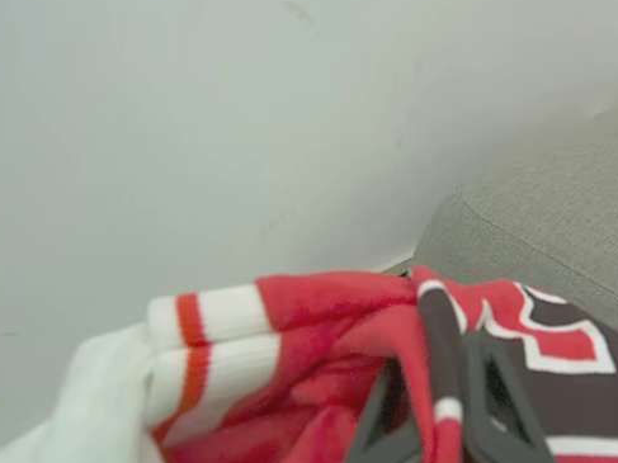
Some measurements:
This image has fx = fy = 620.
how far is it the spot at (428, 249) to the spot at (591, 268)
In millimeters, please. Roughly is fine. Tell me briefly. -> About 173 millimeters.
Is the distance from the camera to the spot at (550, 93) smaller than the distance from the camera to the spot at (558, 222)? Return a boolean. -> false
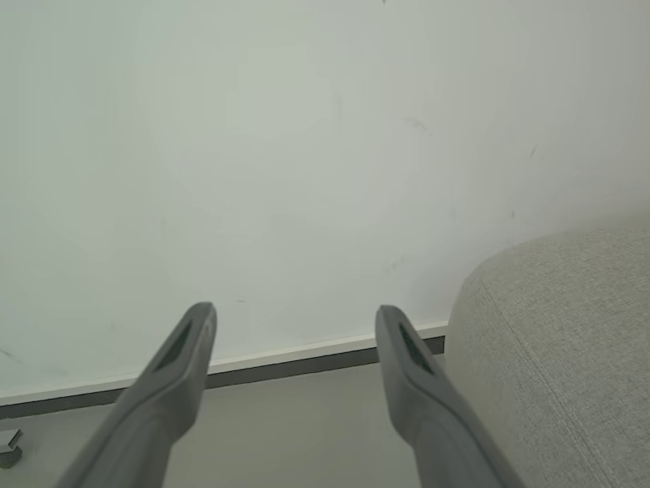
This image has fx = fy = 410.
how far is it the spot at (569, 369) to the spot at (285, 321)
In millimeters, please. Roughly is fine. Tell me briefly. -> About 557 millimeters.
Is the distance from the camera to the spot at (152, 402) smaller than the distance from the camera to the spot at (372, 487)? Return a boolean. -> true
